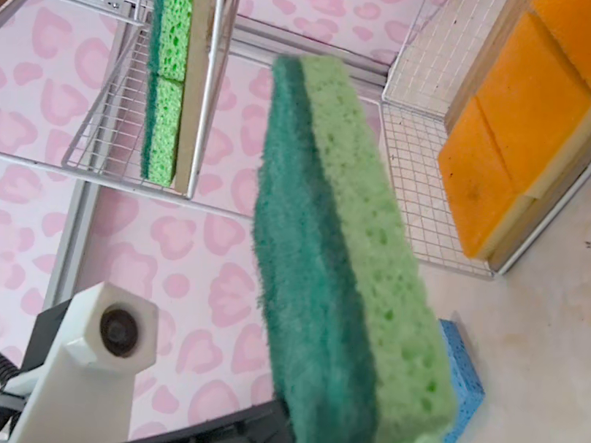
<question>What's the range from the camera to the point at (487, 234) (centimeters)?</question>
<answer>About 34.6 centimeters.</answer>
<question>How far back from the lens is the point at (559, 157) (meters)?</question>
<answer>About 0.290 meters.</answer>
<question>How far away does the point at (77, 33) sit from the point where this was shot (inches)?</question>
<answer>About 29.5 inches.</answer>
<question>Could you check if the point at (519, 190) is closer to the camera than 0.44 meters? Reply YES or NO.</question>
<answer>YES.</answer>
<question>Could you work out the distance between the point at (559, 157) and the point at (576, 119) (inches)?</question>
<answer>About 1.0 inches.</answer>
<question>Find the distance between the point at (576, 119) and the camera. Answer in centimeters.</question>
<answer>About 27.4 centimeters.</answer>
